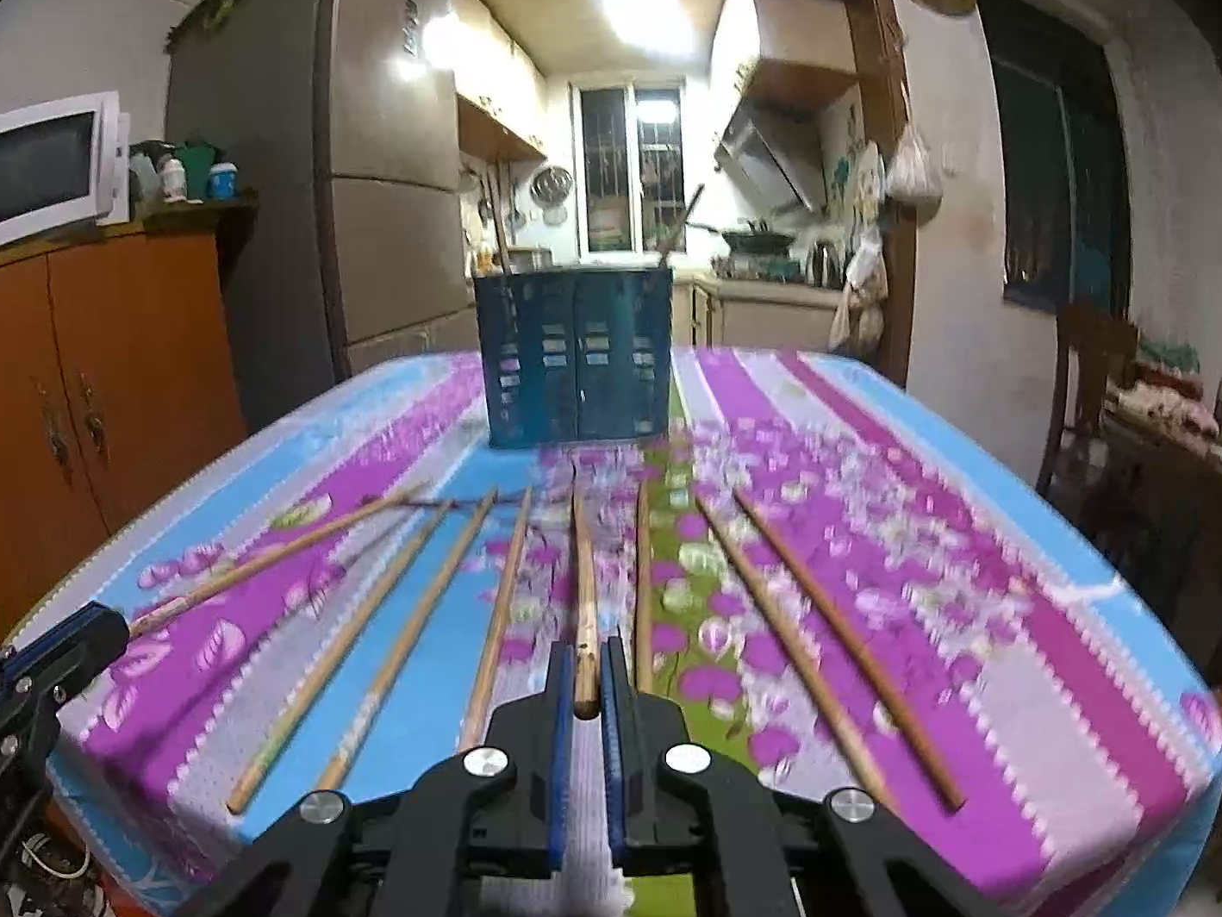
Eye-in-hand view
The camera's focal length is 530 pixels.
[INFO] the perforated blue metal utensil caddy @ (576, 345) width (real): 0.142 m
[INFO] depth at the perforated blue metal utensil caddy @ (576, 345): 0.370 m
